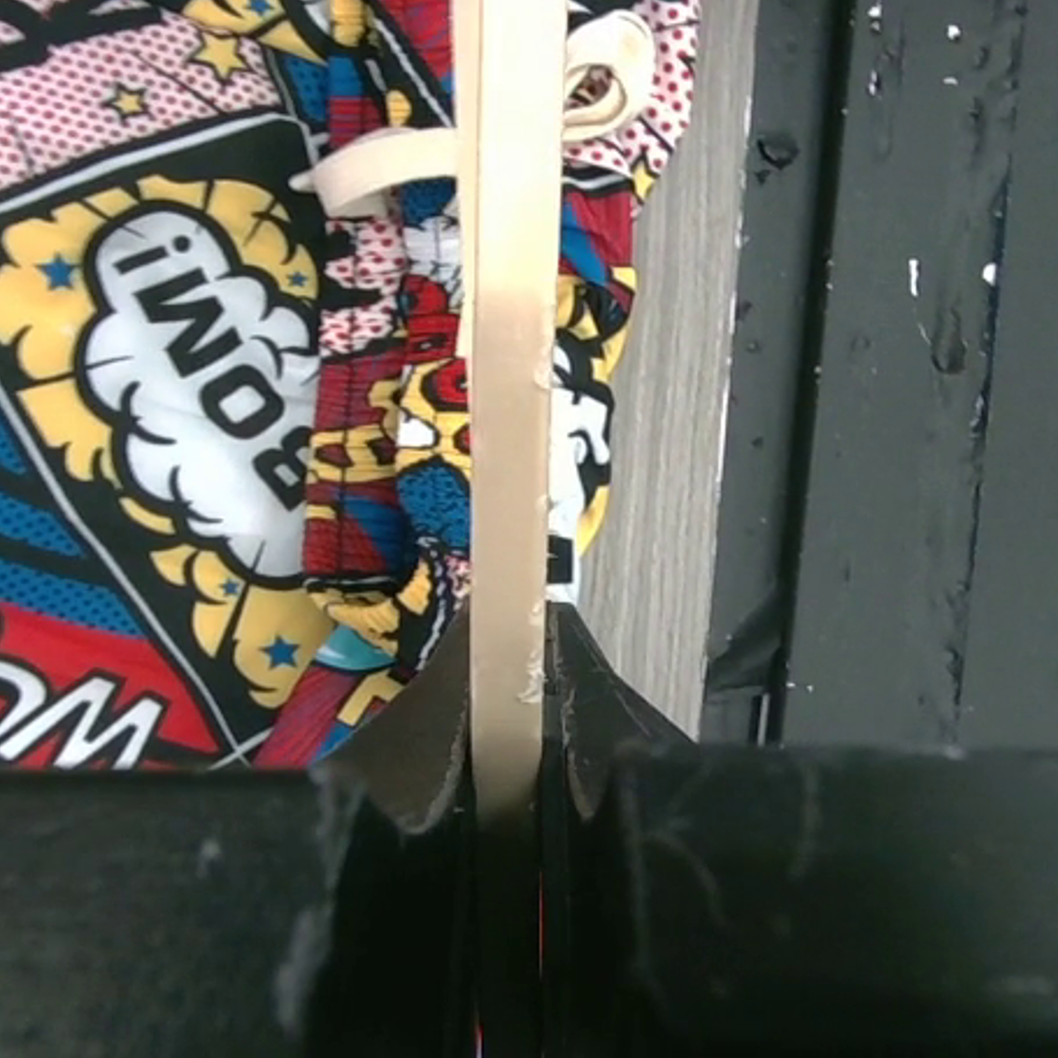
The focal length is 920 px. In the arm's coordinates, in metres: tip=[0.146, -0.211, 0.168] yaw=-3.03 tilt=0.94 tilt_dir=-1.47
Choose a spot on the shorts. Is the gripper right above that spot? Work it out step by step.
Shorts: at (98, 336)
Going straight down, the gripper lands at: (519, 589)
Error right in the picture ≈ -0.128 m
Error up in the picture ≈ 0.078 m
Picture right, in the arm's axes = (cos(yaw), sin(yaw)) = (cos(-3.03), sin(-3.03)) = (-0.994, -0.111)
Picture up, in the arm's axes = (-sin(yaw), cos(yaw)) = (0.111, -0.994)
Move = error right * picture right + error up * picture up = -0.128 * (-0.994, -0.111) + 0.078 * (0.111, -0.994) = (0.136, -0.063) m
Target = tip + move = (0.146, -0.211) + (0.136, -0.063) = (0.282, -0.274) m
Distance to move = sqrt(0.136^2 + (-0.063)^2) = 0.150 m
Lined up (within 0.02 m)? 0.150 >= 0.02, so no
